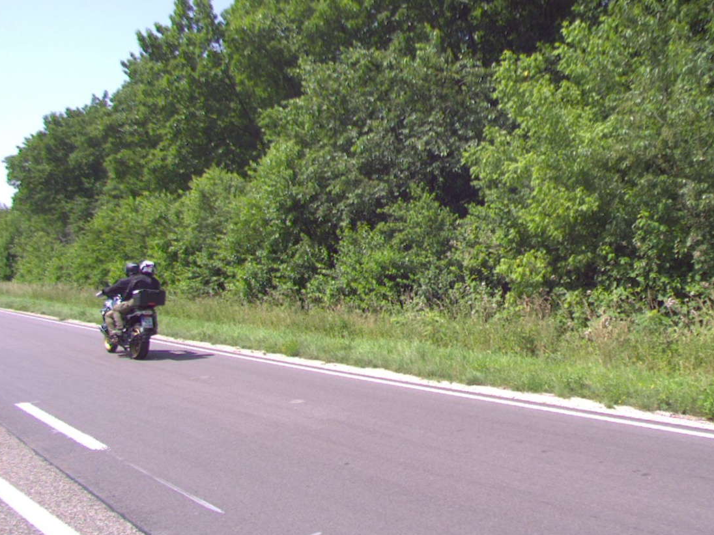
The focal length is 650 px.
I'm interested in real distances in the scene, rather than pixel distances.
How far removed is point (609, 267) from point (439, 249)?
499cm

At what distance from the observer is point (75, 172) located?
80.9 metres

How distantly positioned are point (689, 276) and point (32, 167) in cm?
8510

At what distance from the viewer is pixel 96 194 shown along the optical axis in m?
78.3

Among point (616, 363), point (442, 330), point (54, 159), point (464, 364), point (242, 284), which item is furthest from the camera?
point (54, 159)

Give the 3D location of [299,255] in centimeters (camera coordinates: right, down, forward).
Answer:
(-163, -34, 1984)

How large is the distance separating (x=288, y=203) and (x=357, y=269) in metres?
3.19

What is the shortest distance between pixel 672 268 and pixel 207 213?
19.0 metres

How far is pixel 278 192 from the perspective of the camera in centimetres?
2092

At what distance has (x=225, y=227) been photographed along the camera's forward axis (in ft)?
80.3

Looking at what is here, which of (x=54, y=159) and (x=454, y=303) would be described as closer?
(x=454, y=303)

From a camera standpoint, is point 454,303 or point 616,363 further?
point 454,303

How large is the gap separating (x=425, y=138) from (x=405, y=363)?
989 cm

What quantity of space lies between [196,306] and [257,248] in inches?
526

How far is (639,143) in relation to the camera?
31.7 ft

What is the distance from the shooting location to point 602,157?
1147cm

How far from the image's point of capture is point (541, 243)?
13180 millimetres

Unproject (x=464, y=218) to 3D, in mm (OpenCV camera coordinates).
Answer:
(3104, -1372, 18390)

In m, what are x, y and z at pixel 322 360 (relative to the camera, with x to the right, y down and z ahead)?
(-0.57, 1.57, 11.52)

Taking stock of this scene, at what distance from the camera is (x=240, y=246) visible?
77.4ft

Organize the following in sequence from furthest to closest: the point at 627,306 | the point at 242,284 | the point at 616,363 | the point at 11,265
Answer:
1. the point at 11,265
2. the point at 242,284
3. the point at 627,306
4. the point at 616,363

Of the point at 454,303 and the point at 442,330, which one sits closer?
the point at 442,330

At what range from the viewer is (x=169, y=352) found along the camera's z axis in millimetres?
10857
